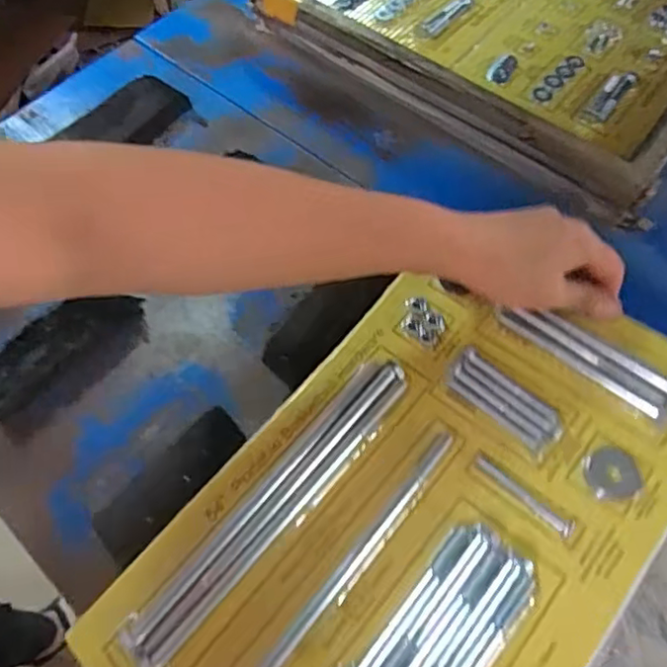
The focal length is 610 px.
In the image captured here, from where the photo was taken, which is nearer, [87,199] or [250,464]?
[87,199]

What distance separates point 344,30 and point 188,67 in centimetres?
18.8

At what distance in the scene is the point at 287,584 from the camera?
382 mm

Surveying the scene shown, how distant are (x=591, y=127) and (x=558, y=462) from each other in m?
0.357

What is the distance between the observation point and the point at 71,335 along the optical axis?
1.618 feet

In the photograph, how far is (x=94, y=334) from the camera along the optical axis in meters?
0.498

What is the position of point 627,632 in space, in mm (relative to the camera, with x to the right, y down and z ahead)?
(563, 567, 1291)

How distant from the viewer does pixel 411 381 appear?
0.442 metres

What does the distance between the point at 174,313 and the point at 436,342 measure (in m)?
0.228

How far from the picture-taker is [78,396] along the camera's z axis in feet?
1.618

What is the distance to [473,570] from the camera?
36.8 centimetres

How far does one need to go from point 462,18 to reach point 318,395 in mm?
489

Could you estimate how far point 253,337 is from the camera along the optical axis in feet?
1.676

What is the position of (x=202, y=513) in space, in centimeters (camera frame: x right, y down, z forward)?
(-8.8, 11.5, 41.0)

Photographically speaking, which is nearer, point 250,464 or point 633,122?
point 250,464

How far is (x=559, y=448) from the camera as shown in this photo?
406 millimetres

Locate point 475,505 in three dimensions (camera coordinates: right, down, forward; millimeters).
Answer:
(86, 103, 396)

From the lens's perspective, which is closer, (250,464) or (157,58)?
(250,464)

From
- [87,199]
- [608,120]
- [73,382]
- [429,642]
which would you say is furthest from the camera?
[608,120]

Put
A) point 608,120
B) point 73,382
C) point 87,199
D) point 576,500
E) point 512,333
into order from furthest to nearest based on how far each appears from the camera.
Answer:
point 608,120 > point 73,382 > point 512,333 > point 576,500 > point 87,199

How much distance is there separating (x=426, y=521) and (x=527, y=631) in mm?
76

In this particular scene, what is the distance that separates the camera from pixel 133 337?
50.6 cm

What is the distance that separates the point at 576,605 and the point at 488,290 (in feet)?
0.596
